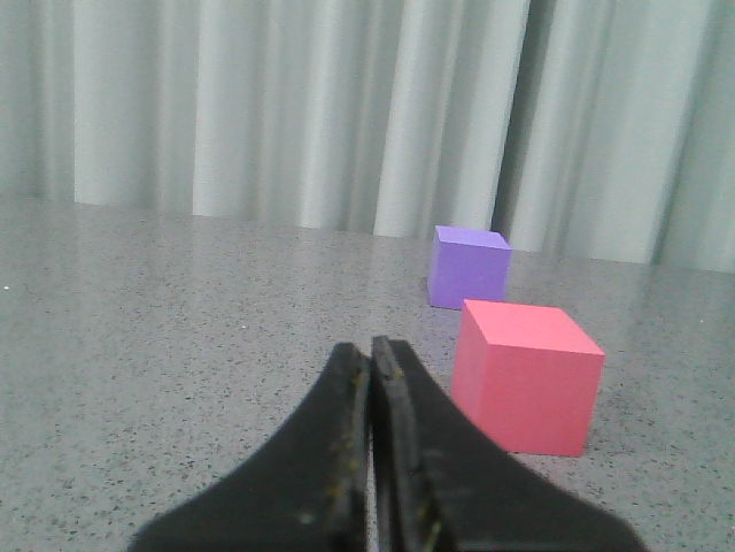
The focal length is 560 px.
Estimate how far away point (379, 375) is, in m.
0.11
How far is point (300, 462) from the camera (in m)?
0.07
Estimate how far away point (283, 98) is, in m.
0.71
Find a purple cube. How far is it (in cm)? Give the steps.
Position in the image: (471, 261)
Edge pixels: (430, 264), (506, 274)
Size in pixels = √((506 - 430)² + (274 - 264)²) = 77 px
Physical size ≈ 6.5 cm
Distance from the camera = focal length × physical size / size in pixels = 560 × 6.5 / 77 = 47.3 cm
